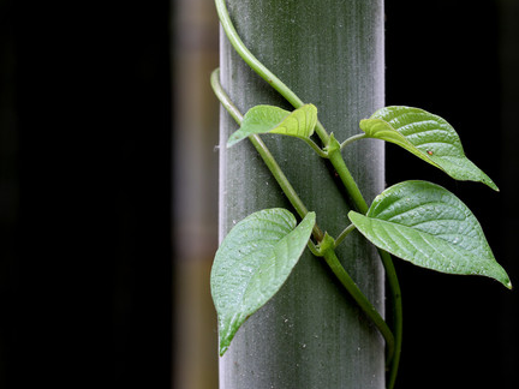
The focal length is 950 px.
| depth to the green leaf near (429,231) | 0.446 m |
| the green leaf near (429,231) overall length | 0.080 m |
